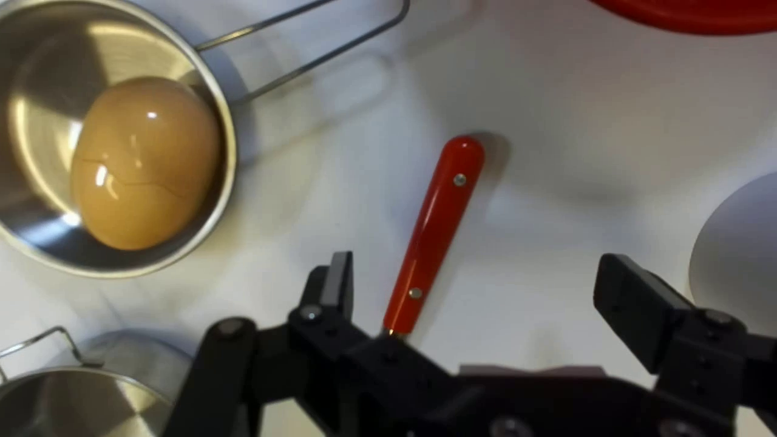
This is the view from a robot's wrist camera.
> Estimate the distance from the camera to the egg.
~147 mm
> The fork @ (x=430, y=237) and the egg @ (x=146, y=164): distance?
~108 mm
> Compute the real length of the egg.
~63 mm
